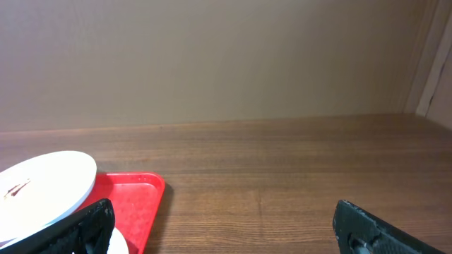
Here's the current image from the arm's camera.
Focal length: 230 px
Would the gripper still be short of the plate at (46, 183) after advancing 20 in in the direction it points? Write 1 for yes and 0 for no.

0

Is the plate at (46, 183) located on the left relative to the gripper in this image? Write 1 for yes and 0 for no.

1

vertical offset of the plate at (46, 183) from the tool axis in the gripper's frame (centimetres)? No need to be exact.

18 cm down

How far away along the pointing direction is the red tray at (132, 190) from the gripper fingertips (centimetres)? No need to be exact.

roughly 23 cm

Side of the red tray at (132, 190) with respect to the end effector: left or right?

left

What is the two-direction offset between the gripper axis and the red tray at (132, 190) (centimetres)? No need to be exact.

16 cm left, then 19 cm down

